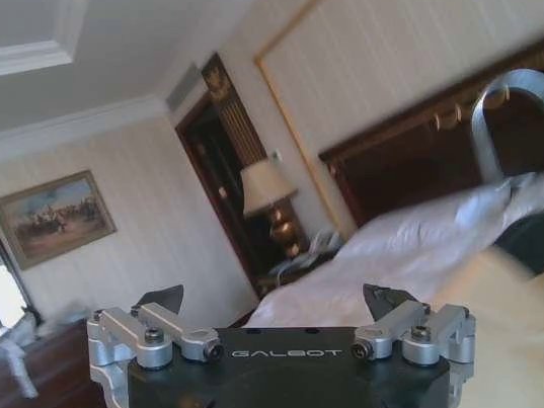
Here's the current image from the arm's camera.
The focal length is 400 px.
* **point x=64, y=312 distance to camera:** 2.80 meters
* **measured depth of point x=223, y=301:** 3.91 meters
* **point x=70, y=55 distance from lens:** 2.63 meters
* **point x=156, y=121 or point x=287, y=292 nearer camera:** point x=287, y=292
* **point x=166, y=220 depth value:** 3.80 meters
